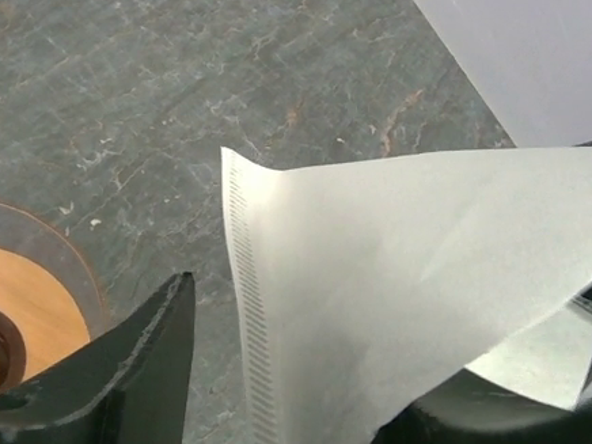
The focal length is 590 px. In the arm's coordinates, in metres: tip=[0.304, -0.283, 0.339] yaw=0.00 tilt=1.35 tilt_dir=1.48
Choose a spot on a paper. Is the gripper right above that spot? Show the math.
Paper: pixel (406, 257)
Spot straight below the gripper: (259, 287)
Gap right in the image ~ 0.015 m
Gap up in the image ~ -0.006 m, after correcting for the viewing angle (in raw pixels, the point is above the landing spot)
Image right, in the arm's axes = (cos(yaw), sin(yaw)) = (cos(0.00), sin(0.00)) = (1.000, 0.000)
Image up, in the arm's axes = (-sin(yaw), cos(yaw)) = (0.000, 1.000)
Move = gap right * image right + gap up * image up = 0.015 * (1.000, 0.000) + (-0.006) * (0.000, 1.000) = (0.015, -0.006) m
Target = tip + move = (0.304, -0.283) + (0.015, -0.006) = (0.319, -0.289) m
Length of the move = sqrt(0.015**2 + (-0.006)**2) = 0.016 m
Lined up (within 0.02 m)? 0.016 < 0.02, so yes
